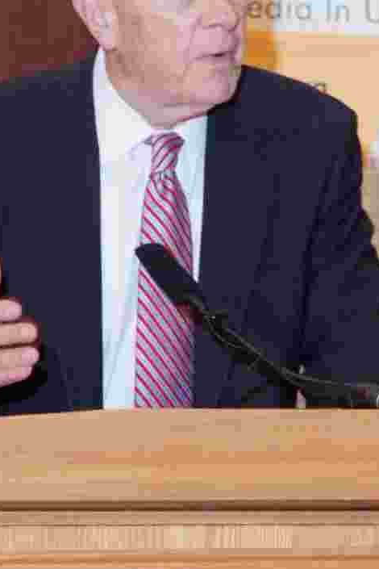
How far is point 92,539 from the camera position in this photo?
268 centimetres

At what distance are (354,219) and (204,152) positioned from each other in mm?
281

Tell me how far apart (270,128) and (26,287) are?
0.61m

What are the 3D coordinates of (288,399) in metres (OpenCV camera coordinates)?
(0.15, 0.17, 4.74)

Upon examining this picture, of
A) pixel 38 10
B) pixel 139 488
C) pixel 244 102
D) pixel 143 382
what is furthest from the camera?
pixel 38 10

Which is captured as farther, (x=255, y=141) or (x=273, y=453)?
(x=255, y=141)

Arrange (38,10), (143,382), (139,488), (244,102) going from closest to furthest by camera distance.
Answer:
(139,488) → (143,382) → (244,102) → (38,10)

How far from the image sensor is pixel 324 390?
3278 millimetres

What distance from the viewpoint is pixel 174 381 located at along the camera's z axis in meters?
4.34

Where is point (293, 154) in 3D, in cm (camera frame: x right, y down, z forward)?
(16, -21, 506)

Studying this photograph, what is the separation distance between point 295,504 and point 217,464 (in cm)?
8

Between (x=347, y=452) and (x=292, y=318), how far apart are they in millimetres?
2083

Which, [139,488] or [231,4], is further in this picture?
[231,4]

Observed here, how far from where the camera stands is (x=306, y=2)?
721 centimetres

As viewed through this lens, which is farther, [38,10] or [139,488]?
[38,10]

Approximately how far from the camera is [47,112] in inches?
200

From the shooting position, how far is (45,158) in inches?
195

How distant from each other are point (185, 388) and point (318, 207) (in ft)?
2.41

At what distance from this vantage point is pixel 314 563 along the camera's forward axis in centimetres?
268

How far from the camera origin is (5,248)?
482 cm

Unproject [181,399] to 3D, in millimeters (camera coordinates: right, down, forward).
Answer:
(-10, 157, 4347)

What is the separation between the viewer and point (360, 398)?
3227 millimetres

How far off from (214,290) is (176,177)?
7.2 inches
